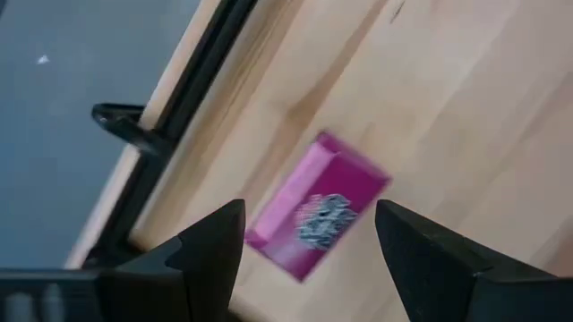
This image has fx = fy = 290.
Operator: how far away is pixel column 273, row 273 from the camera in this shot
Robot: ~28.3 cm
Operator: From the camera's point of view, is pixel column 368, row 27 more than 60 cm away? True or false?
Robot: False
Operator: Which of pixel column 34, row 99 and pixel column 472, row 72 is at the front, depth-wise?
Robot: Pixel column 472, row 72
